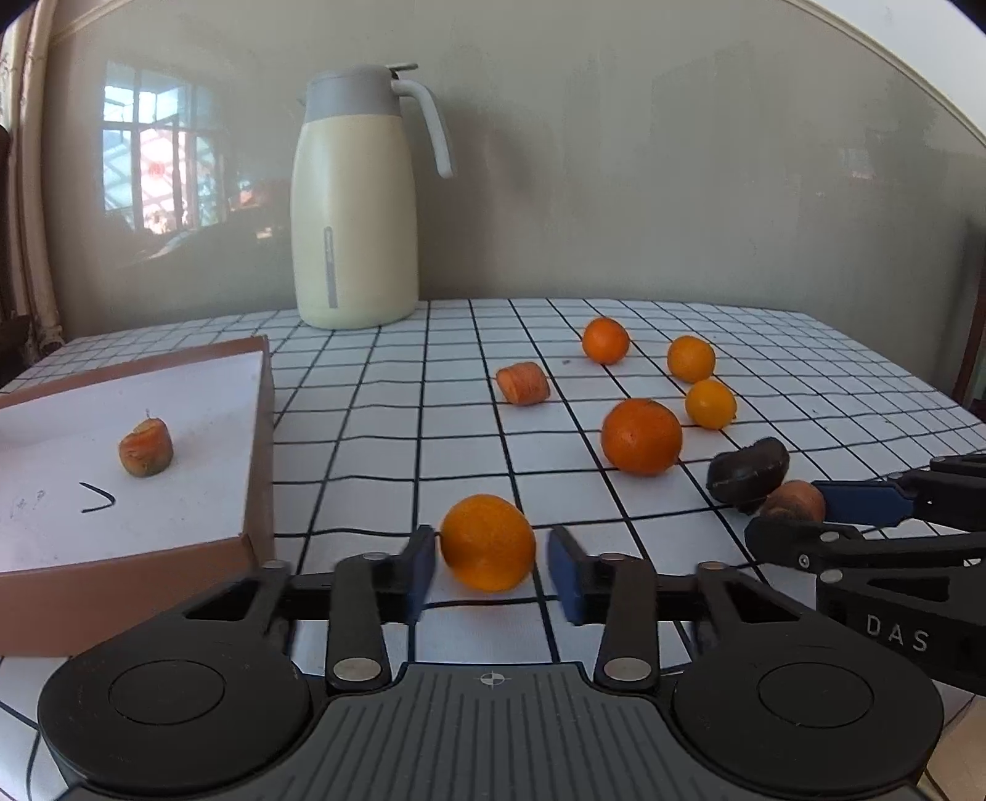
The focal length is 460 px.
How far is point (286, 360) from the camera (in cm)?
37.5
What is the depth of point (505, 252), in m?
0.561
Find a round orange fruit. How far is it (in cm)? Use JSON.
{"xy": [484, 538], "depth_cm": 15.2}
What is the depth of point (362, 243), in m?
0.406
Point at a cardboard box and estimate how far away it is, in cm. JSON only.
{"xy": [142, 563], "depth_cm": 10.5}
